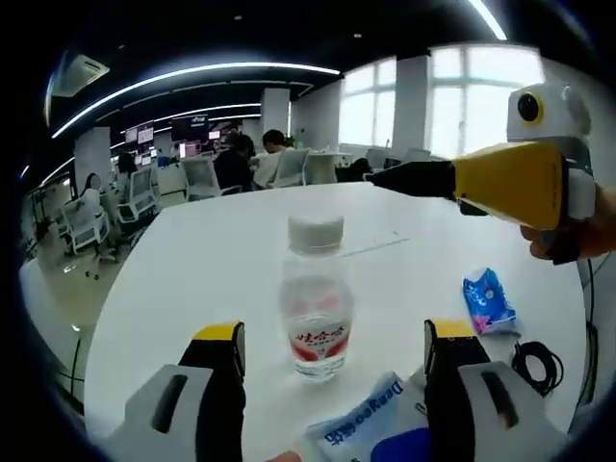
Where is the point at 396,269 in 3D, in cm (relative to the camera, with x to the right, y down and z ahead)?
(13.0, 6.2, 37.4)

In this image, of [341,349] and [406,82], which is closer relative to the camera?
[341,349]

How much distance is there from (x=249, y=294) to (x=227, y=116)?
6.539 metres

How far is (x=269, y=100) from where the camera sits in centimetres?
455.6

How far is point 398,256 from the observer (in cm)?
41.7

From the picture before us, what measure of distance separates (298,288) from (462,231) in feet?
2.070

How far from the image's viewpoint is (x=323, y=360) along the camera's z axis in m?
0.147

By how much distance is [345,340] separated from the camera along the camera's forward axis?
0.147m

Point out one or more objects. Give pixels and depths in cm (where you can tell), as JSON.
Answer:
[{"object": "bare white desk", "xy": [192, 260], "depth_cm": 36.2}, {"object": "upright water bottle", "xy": [316, 299]}]

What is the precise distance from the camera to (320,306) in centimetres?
12.1

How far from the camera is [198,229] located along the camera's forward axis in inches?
19.40

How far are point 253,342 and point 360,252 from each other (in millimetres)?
280

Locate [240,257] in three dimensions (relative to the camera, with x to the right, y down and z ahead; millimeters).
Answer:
(-180, 40, 387)

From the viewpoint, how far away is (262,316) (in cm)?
26.0

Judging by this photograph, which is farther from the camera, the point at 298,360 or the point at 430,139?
the point at 430,139

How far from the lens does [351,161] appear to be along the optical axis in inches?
121.01

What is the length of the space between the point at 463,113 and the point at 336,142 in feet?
10.141
